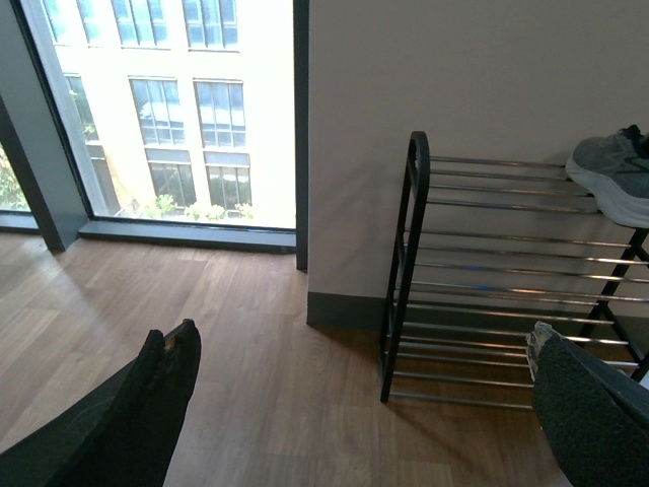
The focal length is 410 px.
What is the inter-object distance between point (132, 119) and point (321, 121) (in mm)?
823

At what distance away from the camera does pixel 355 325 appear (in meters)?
0.91

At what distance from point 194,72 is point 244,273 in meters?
0.59

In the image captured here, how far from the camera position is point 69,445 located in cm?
6.0

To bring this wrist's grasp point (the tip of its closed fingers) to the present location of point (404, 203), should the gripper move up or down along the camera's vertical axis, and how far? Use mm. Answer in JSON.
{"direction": "up", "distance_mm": 102}

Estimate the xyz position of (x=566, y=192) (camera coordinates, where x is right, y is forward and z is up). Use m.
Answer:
(0.398, 0.662, 0.094)

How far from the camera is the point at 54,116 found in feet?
4.12

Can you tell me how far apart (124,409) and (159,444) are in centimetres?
1.7

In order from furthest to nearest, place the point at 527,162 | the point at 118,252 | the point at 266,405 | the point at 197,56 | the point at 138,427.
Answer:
1. the point at 118,252
2. the point at 197,56
3. the point at 266,405
4. the point at 527,162
5. the point at 138,427

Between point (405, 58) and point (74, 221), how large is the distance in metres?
1.30

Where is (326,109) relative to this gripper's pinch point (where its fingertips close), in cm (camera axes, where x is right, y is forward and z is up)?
(-0.6, 56.3, 25.2)

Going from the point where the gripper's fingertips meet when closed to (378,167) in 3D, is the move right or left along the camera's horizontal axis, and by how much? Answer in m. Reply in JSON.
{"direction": "right", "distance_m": 0.085}

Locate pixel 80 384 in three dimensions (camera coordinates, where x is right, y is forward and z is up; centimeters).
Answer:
(-56.4, 92.8, -31.1)

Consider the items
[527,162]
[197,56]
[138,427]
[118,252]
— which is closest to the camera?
[138,427]

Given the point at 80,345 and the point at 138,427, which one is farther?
the point at 80,345

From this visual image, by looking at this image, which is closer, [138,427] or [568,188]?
[138,427]

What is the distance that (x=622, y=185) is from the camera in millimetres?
498

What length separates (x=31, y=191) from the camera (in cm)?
126.3

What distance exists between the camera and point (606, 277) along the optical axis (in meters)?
0.74

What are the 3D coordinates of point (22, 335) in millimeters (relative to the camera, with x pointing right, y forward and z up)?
(-802, 1066, -228)

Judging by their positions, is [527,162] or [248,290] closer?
[527,162]

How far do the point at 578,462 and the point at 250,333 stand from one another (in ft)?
3.18

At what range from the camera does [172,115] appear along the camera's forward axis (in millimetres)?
1209

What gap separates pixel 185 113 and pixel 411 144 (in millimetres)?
860

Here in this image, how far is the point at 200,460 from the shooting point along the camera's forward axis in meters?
0.73

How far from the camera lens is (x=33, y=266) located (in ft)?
4.37

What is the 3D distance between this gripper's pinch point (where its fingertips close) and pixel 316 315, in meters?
0.81
